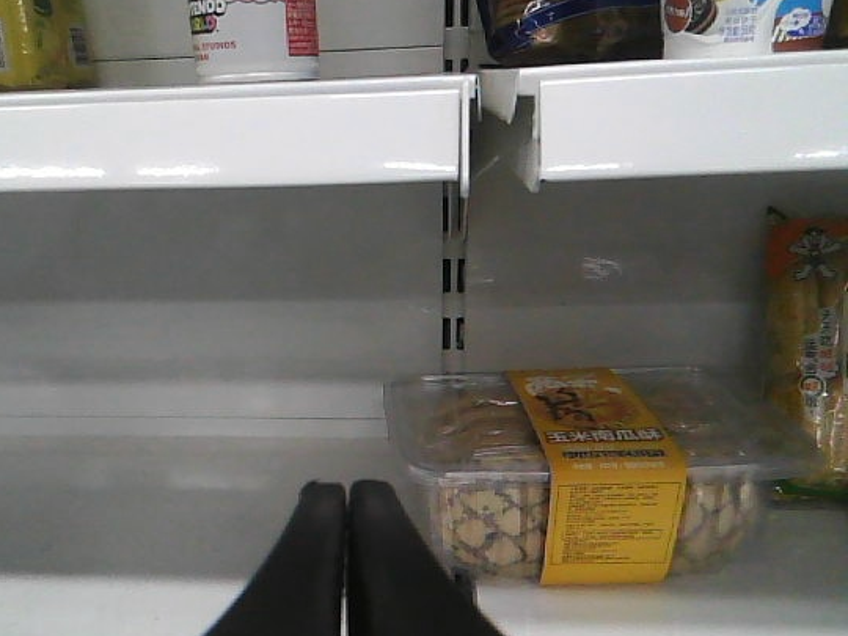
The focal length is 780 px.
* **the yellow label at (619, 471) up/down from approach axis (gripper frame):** 14.7 cm down
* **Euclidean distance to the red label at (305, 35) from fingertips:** 25.1 cm
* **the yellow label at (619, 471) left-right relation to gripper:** right
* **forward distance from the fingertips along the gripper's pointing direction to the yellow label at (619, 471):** 26.7 cm
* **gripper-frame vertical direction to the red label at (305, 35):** up
